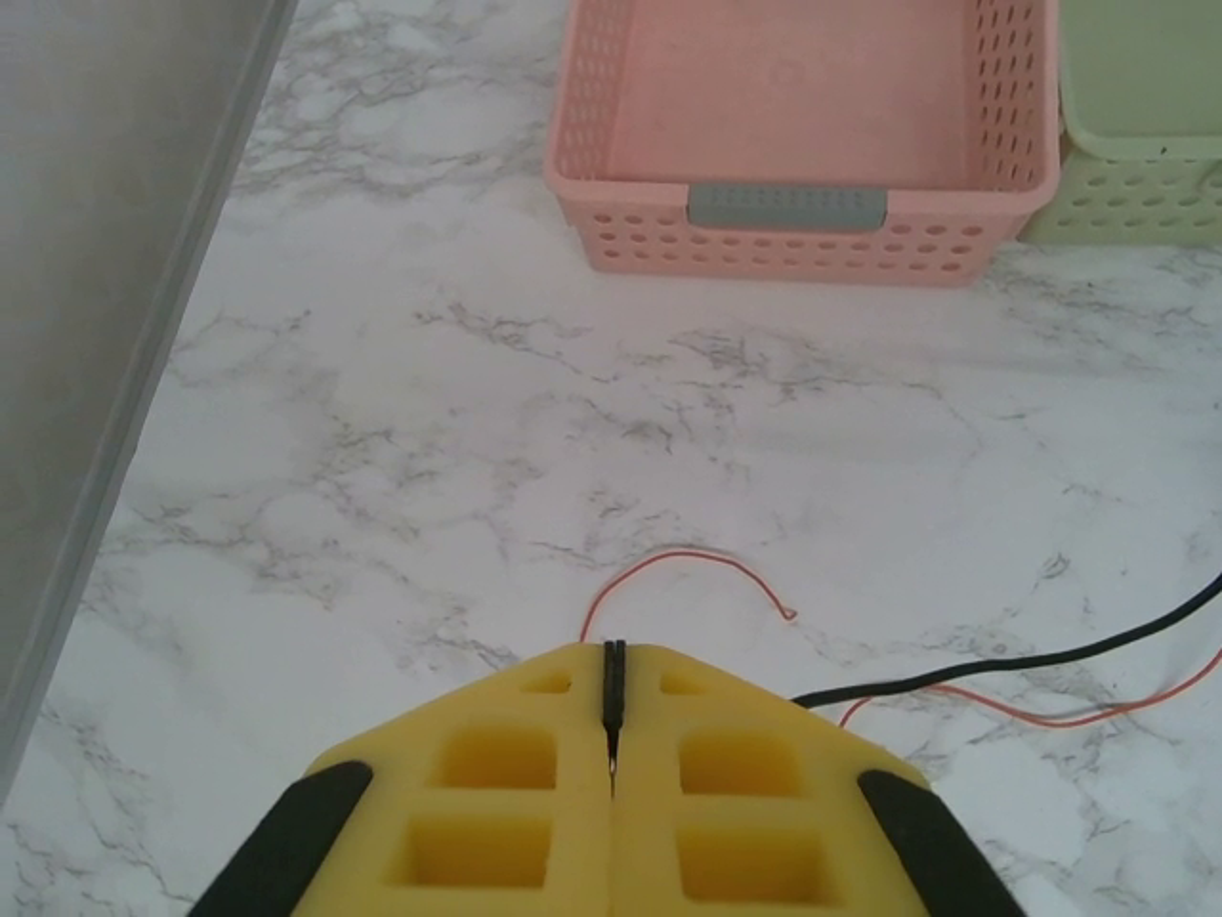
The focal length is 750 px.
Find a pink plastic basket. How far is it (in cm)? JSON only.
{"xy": [846, 142], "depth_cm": 40.0}
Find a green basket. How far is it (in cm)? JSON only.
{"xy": [1138, 58], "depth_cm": 39.2}
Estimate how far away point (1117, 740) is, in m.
0.297
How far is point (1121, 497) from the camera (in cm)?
32.7
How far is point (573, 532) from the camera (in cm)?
35.5
